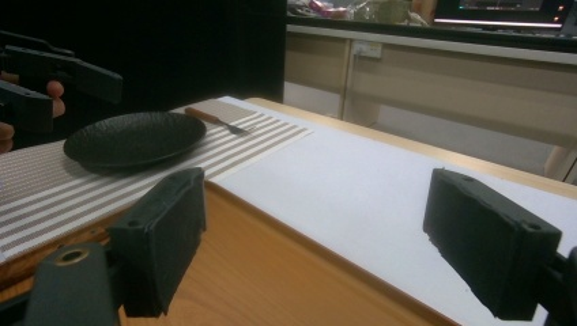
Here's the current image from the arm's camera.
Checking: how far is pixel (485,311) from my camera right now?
From the viewpoint of this photo, pixel (485,311) is 0.24 metres away.
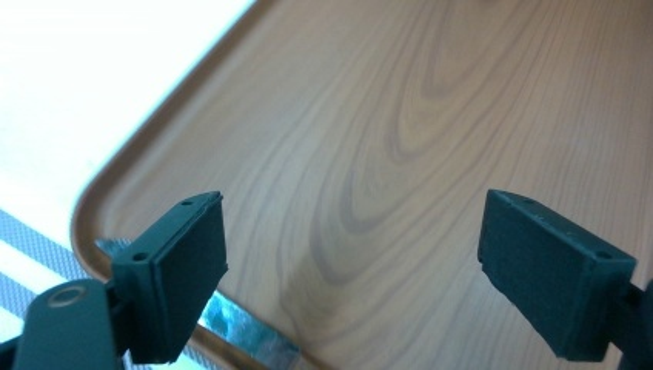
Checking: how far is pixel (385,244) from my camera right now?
From the viewpoint of this photo, pixel (385,244) is 0.16 metres away.
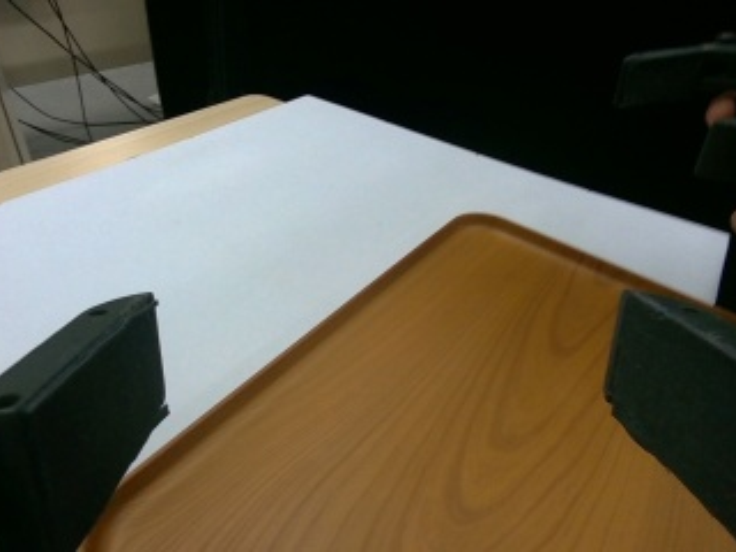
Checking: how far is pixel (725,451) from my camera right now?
From the viewpoint of this photo, pixel (725,451) is 0.07 metres away.
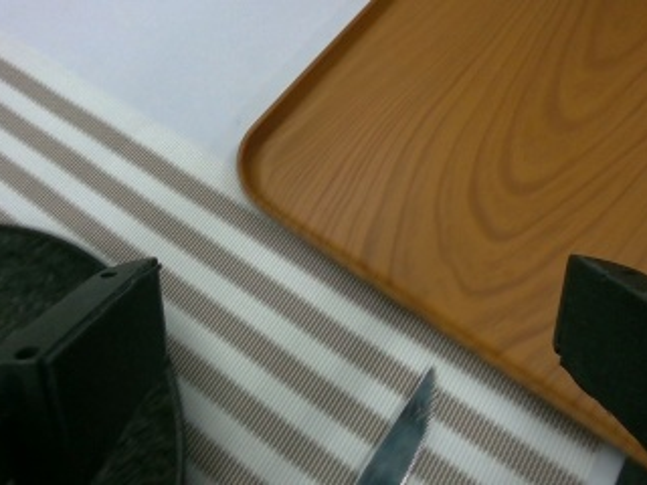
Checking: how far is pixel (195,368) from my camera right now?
From the viewpoint of this photo, pixel (195,368) is 0.19 metres away.
